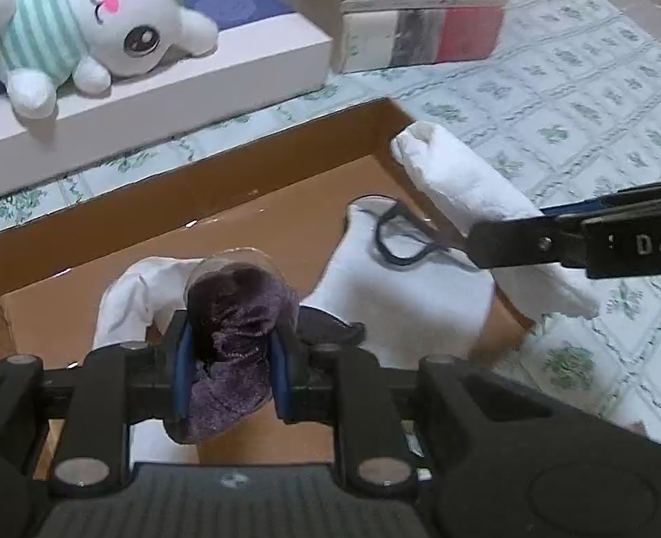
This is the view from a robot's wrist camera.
Operator: I'd like the distance from the camera to the open cardboard box located at (179, 204). Answer in centimetres. Return JSON.
Robot: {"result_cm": 34.5}
Operator: Please report the distance between the lens and the point at (108, 61). Answer in centimetres. Return JSON.
Robot: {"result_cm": 34.2}
Operator: Say the depth of the purple scrunchie located at (234, 349). Answer in centimetres. Return JSON.
Robot: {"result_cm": 13.6}
Operator: How far apart are the open cardboard box located at (179, 204) and the flat white box located at (137, 100) in real space, point to point, in centimetres? Return JSON.
Robot: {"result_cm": 10.0}
Operator: Which of the plush rabbit located at (96, 17) and the point at (527, 334) is at the front, depth-wise? Return JSON.
Robot: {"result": "plush rabbit located at (96, 17)"}
